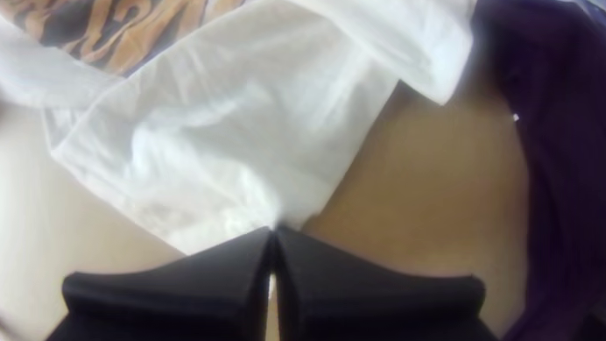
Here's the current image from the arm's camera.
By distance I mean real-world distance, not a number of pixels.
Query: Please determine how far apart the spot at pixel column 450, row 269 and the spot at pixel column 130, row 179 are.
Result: 20.6 cm.
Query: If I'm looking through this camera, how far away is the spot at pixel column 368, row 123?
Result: 17.3 cm.
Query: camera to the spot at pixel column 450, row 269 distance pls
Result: 16.5 cm.
